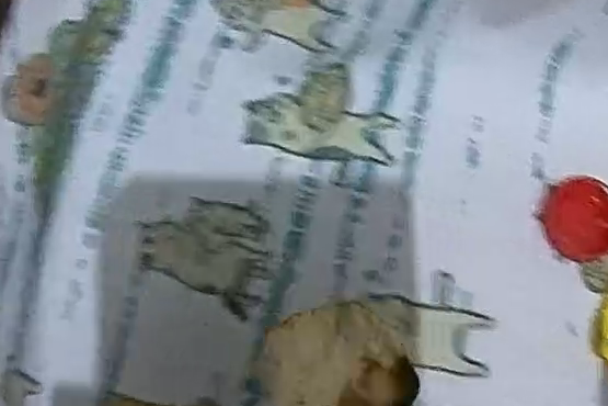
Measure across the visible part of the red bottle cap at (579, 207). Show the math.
Real size ~ 2.9 cm
Edge pixels: (569, 179), (597, 258)
Size in pixels = sqrt((597 - 569)**2 + (258 - 179)**2) = 84 px
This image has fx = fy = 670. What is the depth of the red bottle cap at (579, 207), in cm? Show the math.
Depth = focal length * real size / size in pixels = 670 * 2.9 / 84 = 23.1 cm
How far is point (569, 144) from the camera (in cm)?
23.5
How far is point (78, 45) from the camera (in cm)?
20.5
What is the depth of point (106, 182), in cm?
19.5
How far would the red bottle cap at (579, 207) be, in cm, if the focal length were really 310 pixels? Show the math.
Depth = focal length * real size / size in pixels = 310 * 2.9 / 84 = 10.7 cm
